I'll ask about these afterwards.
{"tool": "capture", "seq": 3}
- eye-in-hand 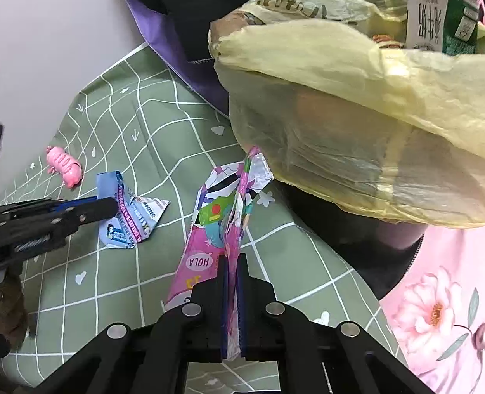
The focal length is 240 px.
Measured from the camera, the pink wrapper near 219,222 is 14.4 cm away.
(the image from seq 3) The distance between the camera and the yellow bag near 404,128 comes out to 7.8 cm.
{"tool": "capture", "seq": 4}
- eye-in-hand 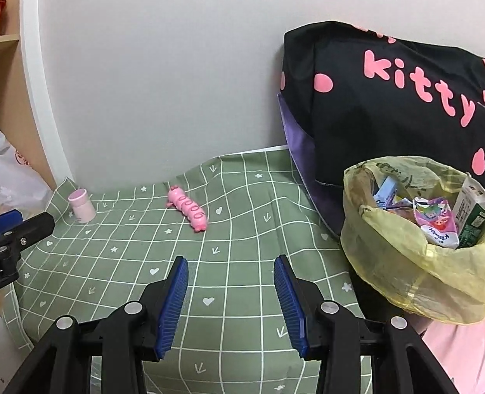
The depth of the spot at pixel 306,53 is 36.8 cm.
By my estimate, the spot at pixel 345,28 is 34.0 cm from the camera.
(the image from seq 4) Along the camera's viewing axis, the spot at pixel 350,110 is 35.0 cm out.
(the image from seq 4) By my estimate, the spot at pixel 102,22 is 34.7 cm from the camera.
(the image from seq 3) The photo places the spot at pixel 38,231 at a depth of 10.6 cm.
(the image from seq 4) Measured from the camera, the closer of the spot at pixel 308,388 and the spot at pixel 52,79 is the spot at pixel 308,388.
